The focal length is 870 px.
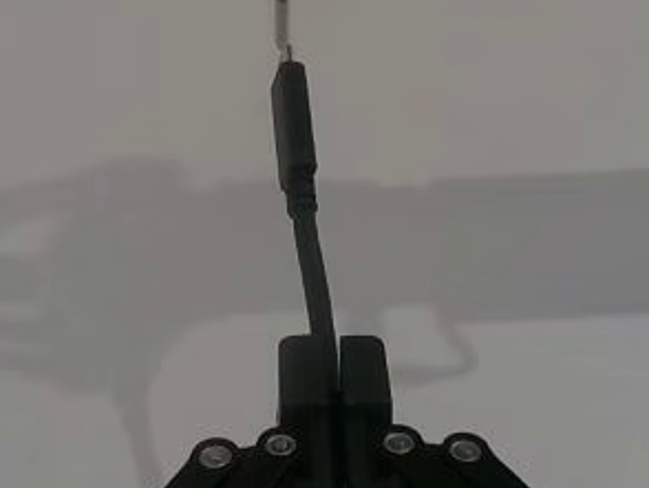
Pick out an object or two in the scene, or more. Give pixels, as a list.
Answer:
- cable (305, 210)

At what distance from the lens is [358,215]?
33.8cm

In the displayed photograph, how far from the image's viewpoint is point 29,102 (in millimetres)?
397

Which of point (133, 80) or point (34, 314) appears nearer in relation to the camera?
point (34, 314)

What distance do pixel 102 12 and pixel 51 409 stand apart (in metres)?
0.24

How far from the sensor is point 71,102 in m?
0.40

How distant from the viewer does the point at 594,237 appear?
329mm

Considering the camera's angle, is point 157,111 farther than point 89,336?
Yes

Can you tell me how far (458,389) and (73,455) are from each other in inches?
4.96

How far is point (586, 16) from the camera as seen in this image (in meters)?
0.43

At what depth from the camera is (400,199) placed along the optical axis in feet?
1.13

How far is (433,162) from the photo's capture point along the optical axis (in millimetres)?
360

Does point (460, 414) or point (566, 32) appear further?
point (566, 32)

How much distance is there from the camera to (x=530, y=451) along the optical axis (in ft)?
0.87

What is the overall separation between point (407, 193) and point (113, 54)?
0.17 m

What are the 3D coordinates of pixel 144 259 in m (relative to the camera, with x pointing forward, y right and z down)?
(0.331, -0.069, 0.006)

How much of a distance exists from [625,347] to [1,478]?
209 mm

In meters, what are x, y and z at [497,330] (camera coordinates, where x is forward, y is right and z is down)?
(0.299, 0.059, 0.030)
